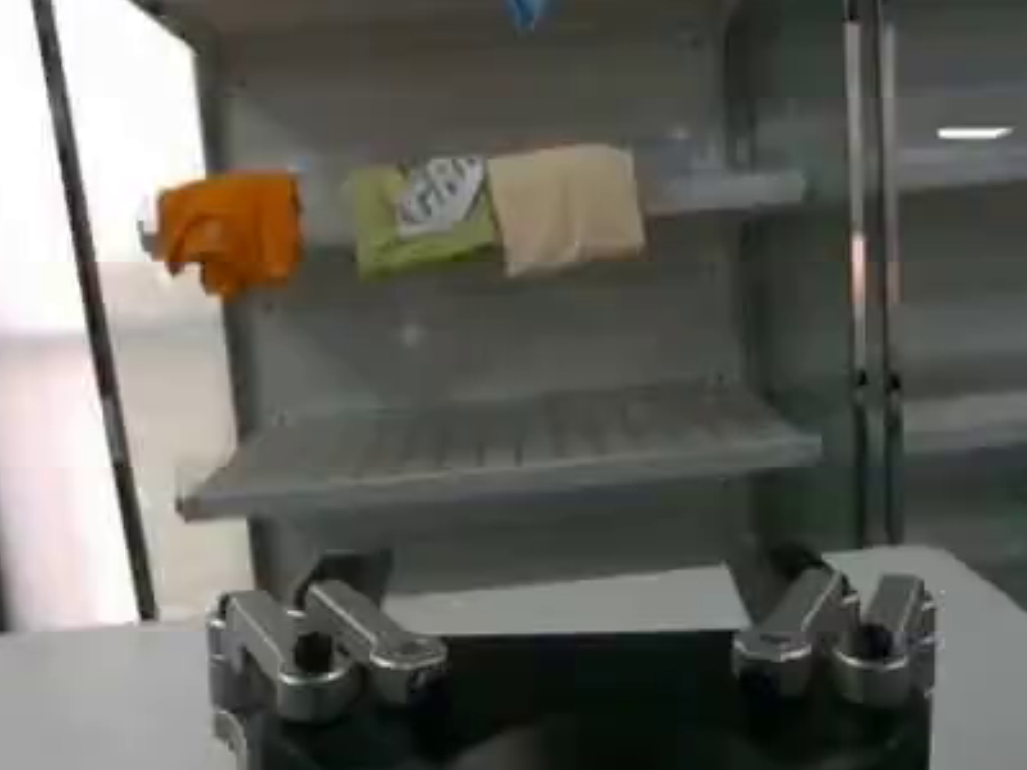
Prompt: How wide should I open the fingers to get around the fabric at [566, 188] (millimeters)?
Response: 187 mm

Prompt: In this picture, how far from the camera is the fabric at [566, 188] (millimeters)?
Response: 1128 mm

